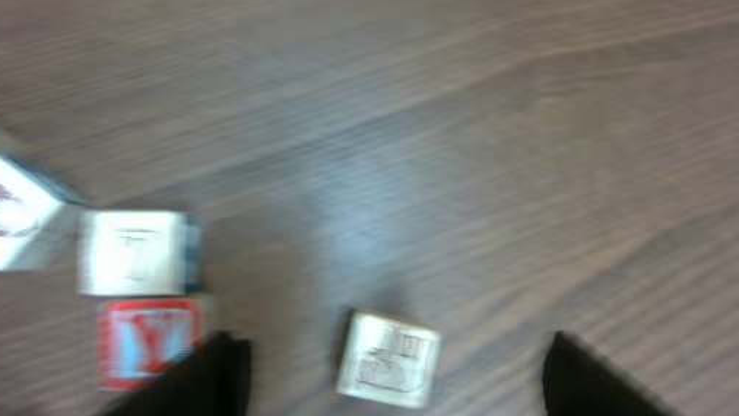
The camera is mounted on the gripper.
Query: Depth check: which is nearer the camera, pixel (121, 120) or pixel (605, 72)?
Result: pixel (121, 120)
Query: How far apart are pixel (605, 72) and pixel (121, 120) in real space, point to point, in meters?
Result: 0.230 m
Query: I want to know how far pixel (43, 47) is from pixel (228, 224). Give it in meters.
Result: 0.107 m
